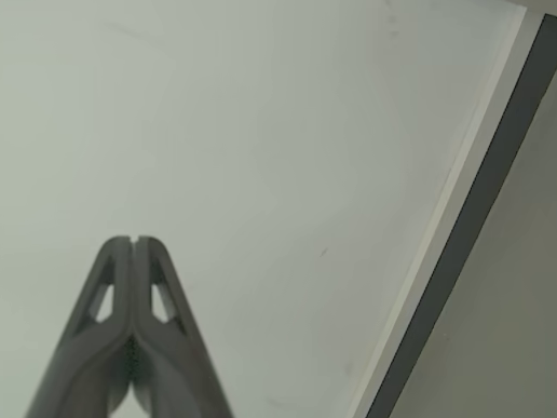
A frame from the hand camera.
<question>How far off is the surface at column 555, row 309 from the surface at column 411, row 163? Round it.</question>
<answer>9 inches.</answer>
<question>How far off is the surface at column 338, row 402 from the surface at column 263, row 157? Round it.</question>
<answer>17 inches.</answer>
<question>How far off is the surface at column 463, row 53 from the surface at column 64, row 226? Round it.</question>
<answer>19 inches.</answer>
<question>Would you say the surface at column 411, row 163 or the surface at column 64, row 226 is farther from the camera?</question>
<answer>The surface at column 411, row 163.</answer>
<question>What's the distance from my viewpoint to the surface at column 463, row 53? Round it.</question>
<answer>25 inches.</answer>
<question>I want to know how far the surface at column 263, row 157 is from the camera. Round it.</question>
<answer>24 inches.</answer>
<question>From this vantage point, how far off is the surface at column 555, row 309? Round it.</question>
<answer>26 inches.</answer>
